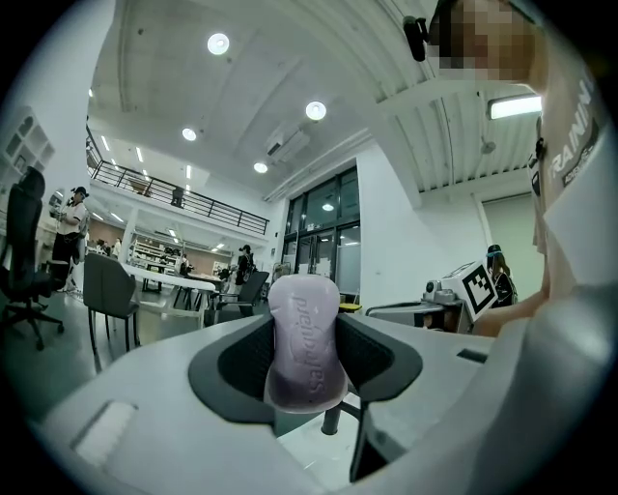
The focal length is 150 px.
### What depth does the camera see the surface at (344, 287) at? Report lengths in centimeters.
351.0 cm

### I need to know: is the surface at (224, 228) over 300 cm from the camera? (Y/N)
Y

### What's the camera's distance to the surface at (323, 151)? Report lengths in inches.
183.0 in

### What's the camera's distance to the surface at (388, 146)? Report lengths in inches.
50.9 in

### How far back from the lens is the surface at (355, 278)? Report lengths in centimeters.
334.6 cm

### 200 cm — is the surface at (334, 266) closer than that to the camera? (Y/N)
N

